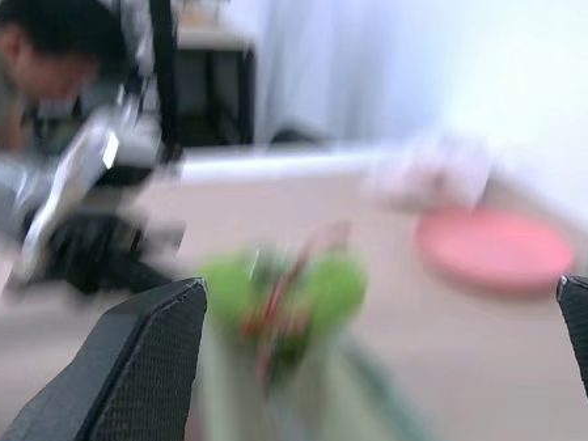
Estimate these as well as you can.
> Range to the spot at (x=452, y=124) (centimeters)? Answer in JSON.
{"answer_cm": 97.4}
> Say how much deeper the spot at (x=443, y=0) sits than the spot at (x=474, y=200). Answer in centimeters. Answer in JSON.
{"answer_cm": 23.7}
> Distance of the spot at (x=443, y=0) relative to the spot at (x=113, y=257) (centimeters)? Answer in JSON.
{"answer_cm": 85.8}
